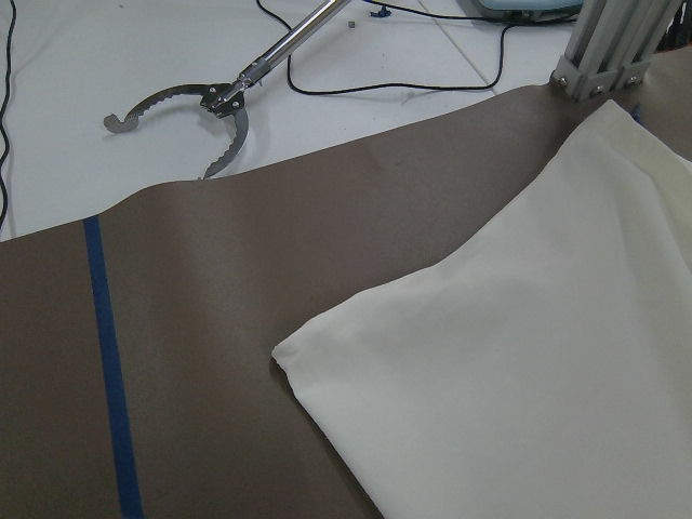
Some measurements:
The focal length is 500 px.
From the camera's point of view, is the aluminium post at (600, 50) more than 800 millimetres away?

No

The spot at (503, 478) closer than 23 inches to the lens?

Yes

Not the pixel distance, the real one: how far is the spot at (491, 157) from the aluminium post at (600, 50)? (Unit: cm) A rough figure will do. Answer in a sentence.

The direct distance between the spot at (491, 157) and the aluminium post at (600, 50) works out to 11 centimetres.

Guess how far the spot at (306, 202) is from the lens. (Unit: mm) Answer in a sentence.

The spot at (306, 202) lies at roughly 349 millimetres from the camera.

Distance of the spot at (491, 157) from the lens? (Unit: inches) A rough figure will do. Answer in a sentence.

In this image, the depth of the spot at (491, 157) is roughly 15 inches.

